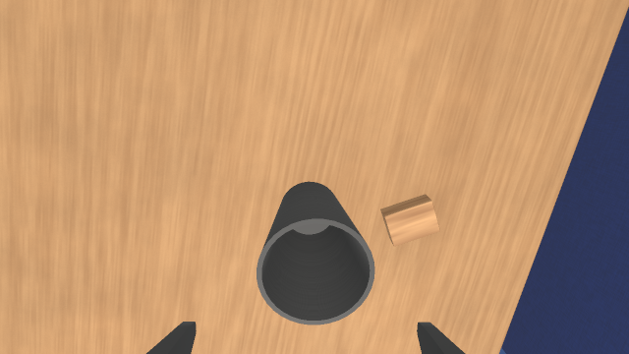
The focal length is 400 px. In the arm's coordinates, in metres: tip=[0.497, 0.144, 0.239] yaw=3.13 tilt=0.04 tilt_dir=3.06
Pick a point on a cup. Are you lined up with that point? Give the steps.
Cup: pixel (314, 259)
Spot straight below the gripper: (300, 188)
Gap right in the picture ~ 0.009 m
Gap up in the picture ~ -0.043 m
Picture right, in the arm's axes = (cos(yaw), sin(yaw)) = (cos(3.13), sin(3.13)) = (-1.000, 0.012)
Picture up, in the arm's axes = (-sin(yaw), cos(yaw)) = (-0.012, -1.000)
Move = gap right * picture right + gap up * picture up = 0.009 * (-1.000, 0.012) + (-0.043) * (-0.012, -1.000) = (-0.008, 0.043) m
New position = tip + move = (0.497, 0.144) + (-0.008, 0.043) = (0.489, 0.187) m
Length of the move = sqrt((-0.008)**2 + 0.043**2) = 0.044 m
Lined up (within 0.02 m)? 0.044 >= 0.02, so no
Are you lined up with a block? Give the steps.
Block: pixel (410, 219)
Spot straight below the gripper: (300, 188)
Gap right in the picture ~ 0.087 m
Gap up in the picture ~ -0.022 m
Picture right, in the arm's axes = (cos(yaw), sin(yaw)) = (cos(3.13), sin(3.13)) = (-1.000, 0.012)
Picture up, in the arm's axes = (-sin(yaw), cos(yaw)) = (-0.012, -1.000)
Move = gap right * picture right + gap up * picture up = 0.087 * (-1.000, 0.012) + (-0.022) * (-0.012, -1.000) = (-0.087, 0.023) m
New position = tip + move = (0.497, 0.144) + (-0.087, 0.023) = (0.410, 0.167) m
Length of the move = sqrt((-0.087)**2 + 0.023**2) = 0.090 m
Lined up (within 0.02 m)? 0.090 >= 0.02, so no
